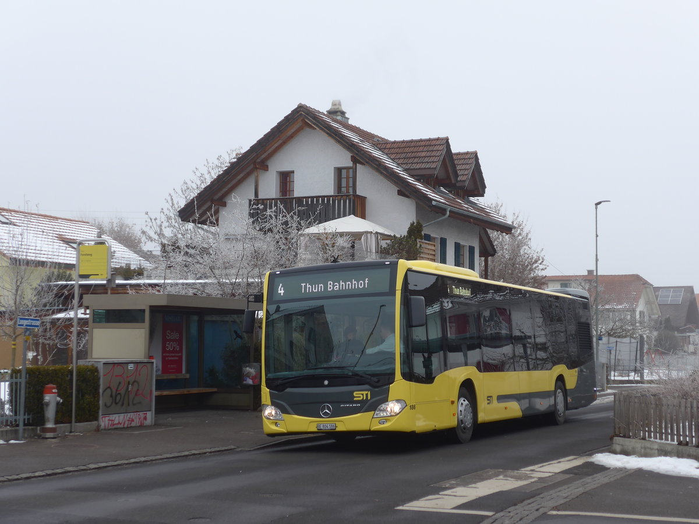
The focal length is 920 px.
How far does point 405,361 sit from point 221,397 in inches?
369

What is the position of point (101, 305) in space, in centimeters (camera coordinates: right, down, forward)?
(-515, 90, 1923)

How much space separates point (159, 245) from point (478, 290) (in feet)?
115

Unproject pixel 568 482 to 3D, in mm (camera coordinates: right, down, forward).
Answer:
(2589, 2609, 10945)

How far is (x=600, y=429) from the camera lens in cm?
1928

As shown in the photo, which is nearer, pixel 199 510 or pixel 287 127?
pixel 199 510

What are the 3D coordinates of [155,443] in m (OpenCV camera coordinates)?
(-3.21, 3.00, 15.27)

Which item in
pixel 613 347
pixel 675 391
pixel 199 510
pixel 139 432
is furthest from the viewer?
pixel 613 347

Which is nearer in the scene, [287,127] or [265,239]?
[265,239]

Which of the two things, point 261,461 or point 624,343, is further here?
point 624,343

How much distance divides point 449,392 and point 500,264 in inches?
1615

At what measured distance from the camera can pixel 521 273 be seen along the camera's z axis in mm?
55406

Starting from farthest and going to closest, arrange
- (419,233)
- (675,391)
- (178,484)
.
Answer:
1. (419,233)
2. (675,391)
3. (178,484)

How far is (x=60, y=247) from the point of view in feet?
156

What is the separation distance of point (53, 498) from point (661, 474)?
7192 mm

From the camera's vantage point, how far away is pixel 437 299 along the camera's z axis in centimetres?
1516

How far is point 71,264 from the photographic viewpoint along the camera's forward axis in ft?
152

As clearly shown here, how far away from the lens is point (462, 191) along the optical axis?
3825cm

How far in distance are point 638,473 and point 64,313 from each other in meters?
28.7

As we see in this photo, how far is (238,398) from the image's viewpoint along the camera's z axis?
21906 millimetres

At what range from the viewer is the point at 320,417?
13.9m

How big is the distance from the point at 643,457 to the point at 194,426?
895 cm

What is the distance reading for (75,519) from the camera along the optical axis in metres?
8.47
